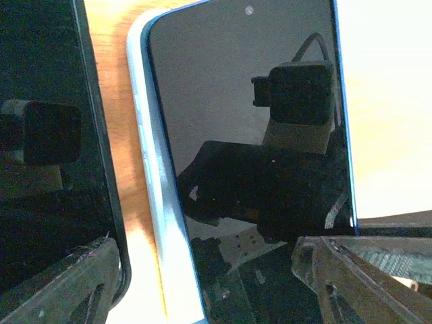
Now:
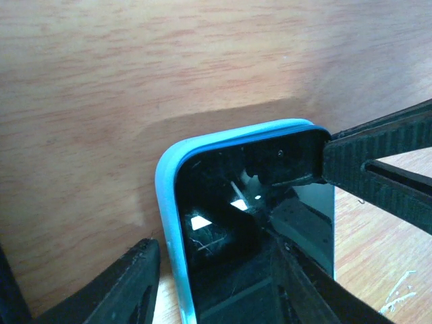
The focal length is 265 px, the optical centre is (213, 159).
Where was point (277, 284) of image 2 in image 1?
on the gripper
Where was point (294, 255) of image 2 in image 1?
on the gripper
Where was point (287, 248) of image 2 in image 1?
on the gripper
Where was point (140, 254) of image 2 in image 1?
on the gripper
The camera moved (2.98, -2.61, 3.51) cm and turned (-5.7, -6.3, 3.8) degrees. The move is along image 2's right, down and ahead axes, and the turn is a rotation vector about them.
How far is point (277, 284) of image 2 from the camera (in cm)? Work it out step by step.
Same point in image 1: it moves with the camera, so can't triangulate
Estimated depth ~ 8.6 cm
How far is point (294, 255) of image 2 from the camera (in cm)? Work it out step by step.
Same point in image 1: it moves with the camera, so can't triangulate
Estimated depth ~ 7.8 cm
